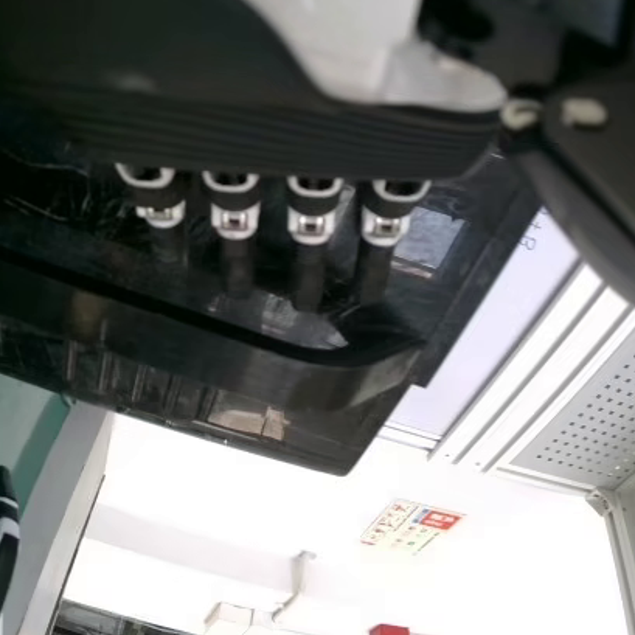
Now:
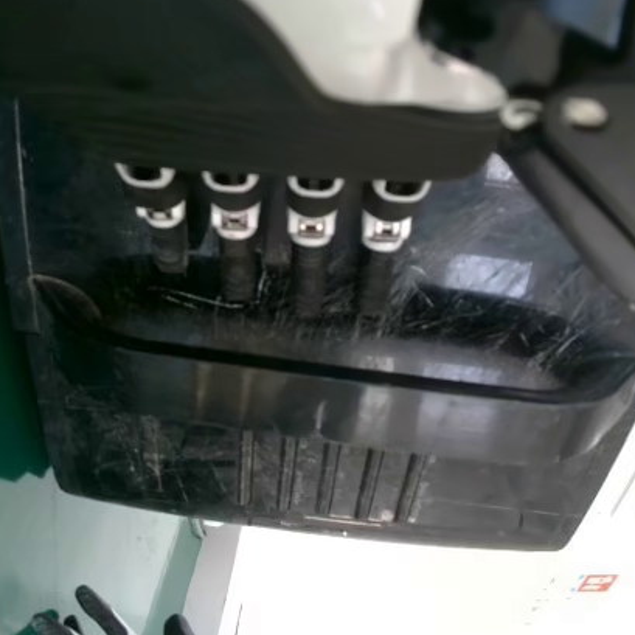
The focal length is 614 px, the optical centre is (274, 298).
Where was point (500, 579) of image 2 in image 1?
[348, 496]
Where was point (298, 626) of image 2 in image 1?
[157, 502]
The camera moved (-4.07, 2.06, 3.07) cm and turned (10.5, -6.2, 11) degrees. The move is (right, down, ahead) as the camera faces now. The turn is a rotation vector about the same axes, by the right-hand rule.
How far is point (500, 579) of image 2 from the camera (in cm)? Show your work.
Same point in image 1: (348, 496)
Lens distortion: too large to triangulate
Depth by eye ≈ 70.0 cm
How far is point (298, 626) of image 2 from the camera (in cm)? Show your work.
Same point in image 1: (157, 502)
Lens distortion: too large to triangulate
Depth by eye ≈ 77.3 cm
